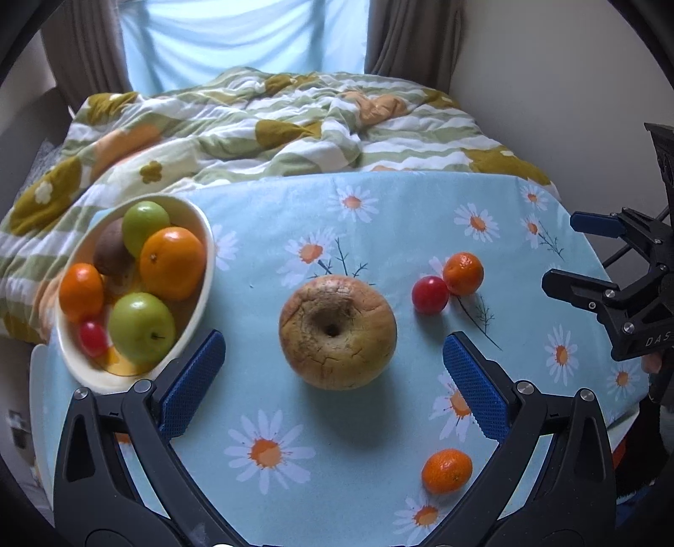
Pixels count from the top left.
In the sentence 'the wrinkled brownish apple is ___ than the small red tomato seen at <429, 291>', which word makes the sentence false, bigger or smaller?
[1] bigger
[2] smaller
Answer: [2]
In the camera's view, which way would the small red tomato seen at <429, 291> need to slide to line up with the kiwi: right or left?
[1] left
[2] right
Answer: [1]
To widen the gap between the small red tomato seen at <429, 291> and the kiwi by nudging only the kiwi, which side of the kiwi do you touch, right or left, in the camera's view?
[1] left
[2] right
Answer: [2]
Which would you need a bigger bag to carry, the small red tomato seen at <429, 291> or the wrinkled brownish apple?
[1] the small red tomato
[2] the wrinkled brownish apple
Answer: [2]
